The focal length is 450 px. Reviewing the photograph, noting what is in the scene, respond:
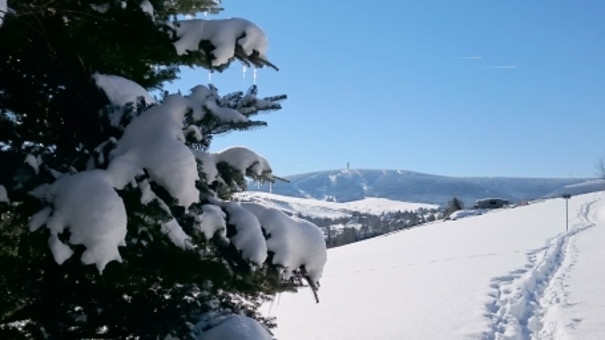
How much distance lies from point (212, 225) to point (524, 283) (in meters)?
11.2

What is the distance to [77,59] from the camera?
79.7 inches

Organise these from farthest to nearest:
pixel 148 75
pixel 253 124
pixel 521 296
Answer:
pixel 521 296, pixel 148 75, pixel 253 124

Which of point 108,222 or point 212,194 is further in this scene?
point 212,194

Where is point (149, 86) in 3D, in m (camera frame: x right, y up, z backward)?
(-0.86, 0.47, -2.58)

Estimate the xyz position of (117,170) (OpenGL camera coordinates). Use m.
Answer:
(-0.57, 0.00, -1.42)

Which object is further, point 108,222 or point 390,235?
point 390,235

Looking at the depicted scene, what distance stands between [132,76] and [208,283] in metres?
1.18

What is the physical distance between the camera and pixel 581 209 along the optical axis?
41326mm

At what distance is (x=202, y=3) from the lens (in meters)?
2.84

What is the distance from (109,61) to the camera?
2.12 metres

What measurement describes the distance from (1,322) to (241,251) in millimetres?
1036

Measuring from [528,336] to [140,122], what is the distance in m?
7.21

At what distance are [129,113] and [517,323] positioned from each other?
7.73 meters

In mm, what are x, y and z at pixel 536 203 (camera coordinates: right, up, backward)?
(26974, -3924, -51765)

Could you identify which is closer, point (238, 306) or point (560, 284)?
point (238, 306)

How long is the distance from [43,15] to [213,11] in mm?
1238

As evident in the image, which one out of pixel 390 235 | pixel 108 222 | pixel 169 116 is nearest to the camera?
pixel 108 222

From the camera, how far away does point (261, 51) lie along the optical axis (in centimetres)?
207

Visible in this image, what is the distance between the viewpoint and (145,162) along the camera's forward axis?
146cm

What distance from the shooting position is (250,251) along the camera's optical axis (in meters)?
1.75

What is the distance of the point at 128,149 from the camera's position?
1509mm

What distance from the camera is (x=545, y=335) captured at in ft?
22.7
